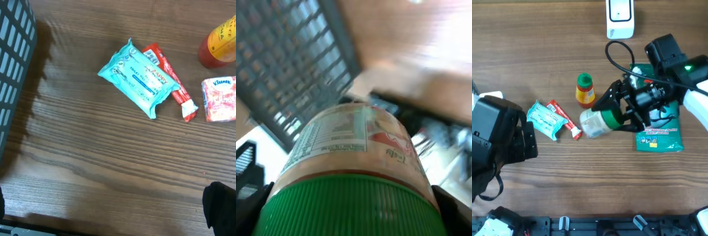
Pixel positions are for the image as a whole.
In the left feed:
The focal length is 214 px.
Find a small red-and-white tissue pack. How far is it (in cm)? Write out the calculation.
Location: (222, 98)
Edges: (219, 77), (225, 121)
Apparent span = √((225 - 219)² + (121 - 77)²) = 44 px
Actual span ≈ 7.4 cm
Distance from the camera = focal length · actual span / apparent span = 214 · 7.4 / 44 = 36.0 cm
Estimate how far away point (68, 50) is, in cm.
39.5
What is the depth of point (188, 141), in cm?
38.1
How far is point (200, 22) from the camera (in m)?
0.393
